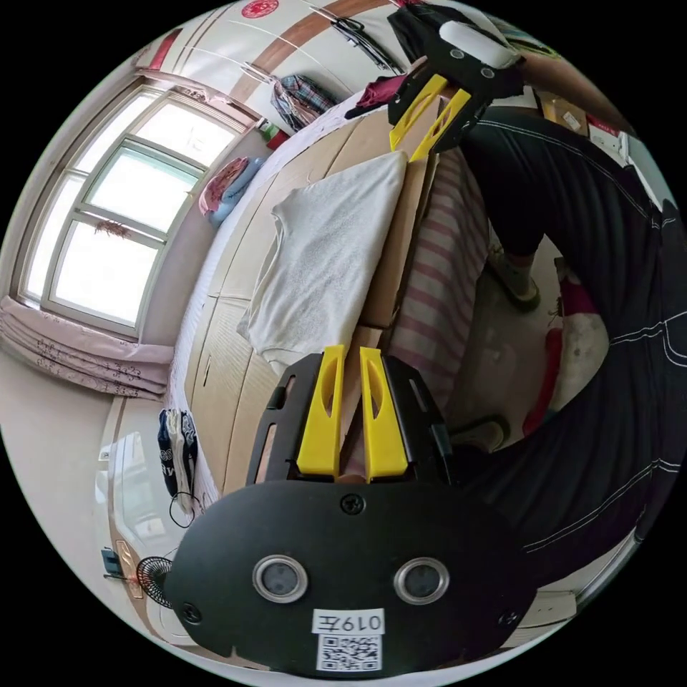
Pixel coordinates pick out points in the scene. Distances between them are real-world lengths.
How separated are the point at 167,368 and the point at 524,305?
3172 millimetres

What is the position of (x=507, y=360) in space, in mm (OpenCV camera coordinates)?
(647, 49, 660)

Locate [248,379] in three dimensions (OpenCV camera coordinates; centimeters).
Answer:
(-22.6, 7.2, 42.7)

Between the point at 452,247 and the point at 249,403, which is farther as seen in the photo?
the point at 249,403

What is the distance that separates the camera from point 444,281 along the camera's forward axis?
28.3 centimetres

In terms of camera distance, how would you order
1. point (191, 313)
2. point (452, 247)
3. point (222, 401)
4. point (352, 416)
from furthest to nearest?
point (191, 313) → point (222, 401) → point (452, 247) → point (352, 416)

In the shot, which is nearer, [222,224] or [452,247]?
[452,247]

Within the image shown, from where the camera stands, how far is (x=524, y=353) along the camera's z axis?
62.4 cm

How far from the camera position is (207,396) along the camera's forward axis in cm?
63.2

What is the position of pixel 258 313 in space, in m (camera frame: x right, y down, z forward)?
(-0.189, -0.074, 0.403)

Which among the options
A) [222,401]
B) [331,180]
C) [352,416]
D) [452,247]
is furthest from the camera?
[222,401]

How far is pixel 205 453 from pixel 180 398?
84.2cm

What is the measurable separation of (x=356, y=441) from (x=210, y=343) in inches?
30.81

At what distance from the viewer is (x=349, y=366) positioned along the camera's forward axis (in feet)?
0.842

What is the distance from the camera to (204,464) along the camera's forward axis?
61.1 cm

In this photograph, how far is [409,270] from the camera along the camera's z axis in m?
0.269

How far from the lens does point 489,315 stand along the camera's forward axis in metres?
0.734

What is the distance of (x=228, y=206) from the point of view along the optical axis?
4.940ft

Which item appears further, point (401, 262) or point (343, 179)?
point (343, 179)

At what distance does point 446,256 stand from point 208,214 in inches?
99.00

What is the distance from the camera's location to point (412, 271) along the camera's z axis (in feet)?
0.891

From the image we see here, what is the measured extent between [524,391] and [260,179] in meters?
2.141

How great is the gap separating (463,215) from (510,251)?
356mm
